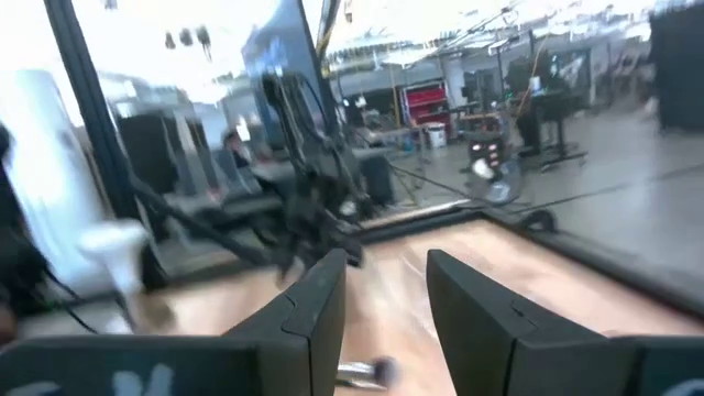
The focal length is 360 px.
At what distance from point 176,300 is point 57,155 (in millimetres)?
3236

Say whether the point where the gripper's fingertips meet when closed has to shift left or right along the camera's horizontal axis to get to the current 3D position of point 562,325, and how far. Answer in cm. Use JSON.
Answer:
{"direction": "right", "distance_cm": 2.6}

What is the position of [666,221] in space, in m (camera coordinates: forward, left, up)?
(2.464, -2.181, -0.154)

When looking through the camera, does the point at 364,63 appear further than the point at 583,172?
Yes

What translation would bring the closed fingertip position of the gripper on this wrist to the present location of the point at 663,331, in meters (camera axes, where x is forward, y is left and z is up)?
(0.244, -0.300, -0.114)

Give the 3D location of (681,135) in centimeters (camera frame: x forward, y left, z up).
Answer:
(352.5, -327.2, 63.6)

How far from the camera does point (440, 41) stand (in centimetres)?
424.9

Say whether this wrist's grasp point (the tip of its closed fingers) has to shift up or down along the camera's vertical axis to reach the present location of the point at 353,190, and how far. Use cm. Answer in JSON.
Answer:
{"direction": "up", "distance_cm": 3.2}

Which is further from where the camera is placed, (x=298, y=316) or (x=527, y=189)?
(x=527, y=189)

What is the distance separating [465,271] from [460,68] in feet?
15.406

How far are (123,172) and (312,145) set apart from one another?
14.90 inches

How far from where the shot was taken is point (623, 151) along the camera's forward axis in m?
3.833

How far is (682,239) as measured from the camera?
7.206 feet

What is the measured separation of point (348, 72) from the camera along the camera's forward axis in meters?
4.303

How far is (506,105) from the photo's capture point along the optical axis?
14.154 feet

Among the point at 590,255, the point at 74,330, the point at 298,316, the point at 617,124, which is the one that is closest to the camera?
the point at 298,316

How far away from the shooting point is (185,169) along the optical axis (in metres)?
2.845

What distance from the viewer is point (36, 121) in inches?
113.95

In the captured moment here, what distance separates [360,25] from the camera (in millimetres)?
4159

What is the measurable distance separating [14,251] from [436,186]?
11.949 ft

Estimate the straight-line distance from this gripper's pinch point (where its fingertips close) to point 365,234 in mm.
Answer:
685

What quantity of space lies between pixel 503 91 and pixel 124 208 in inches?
175.41

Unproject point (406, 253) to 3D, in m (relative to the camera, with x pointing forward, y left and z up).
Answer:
(0.683, -0.101, -0.103)

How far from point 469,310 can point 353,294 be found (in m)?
0.505

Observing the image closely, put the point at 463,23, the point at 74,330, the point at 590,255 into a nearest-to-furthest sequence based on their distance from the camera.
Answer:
the point at 590,255
the point at 74,330
the point at 463,23

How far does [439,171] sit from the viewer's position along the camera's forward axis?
13.729ft

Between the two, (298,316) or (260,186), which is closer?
(298,316)
